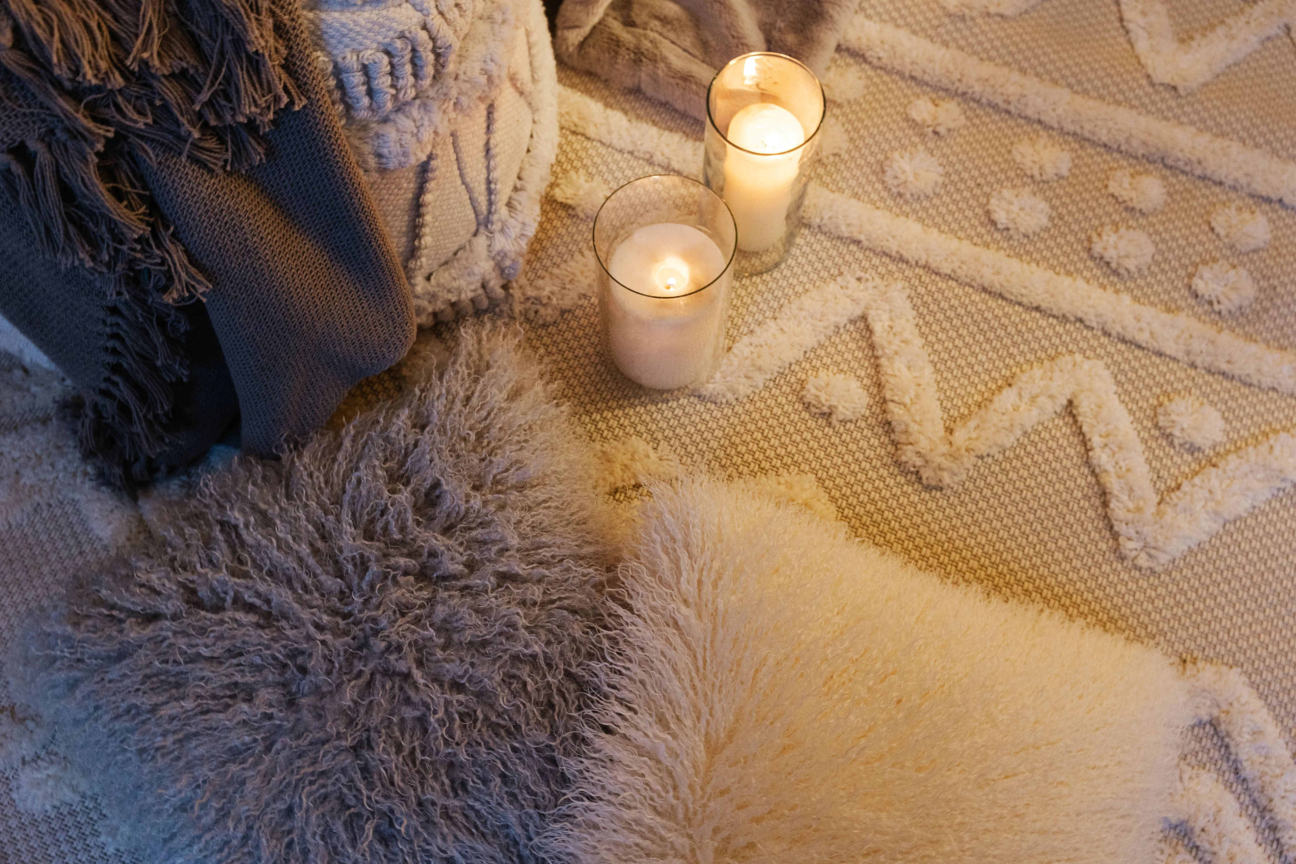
[request] Measured side to side, is the clear glass candle holder @ (x=762, y=151) larger than 5 cm?
[reply] yes
[request] The white pillar candle @ (x=665, y=306) and the clear glass candle holder @ (x=762, y=151): distance in cm? Number only.
[reply] 16.6
[request] Can you estimate how long the clear glass candle holder @ (x=762, y=151) is in cm? Number only.
[reply] 16.9
[request] Can you estimate how wide the white pillar candle @ (x=665, y=306) actually is in cm? Number only.
[reply] 8.5
[request] How long is the white pillar candle @ (x=665, y=306) in reality in cm? Number only.
[reply] 12.2
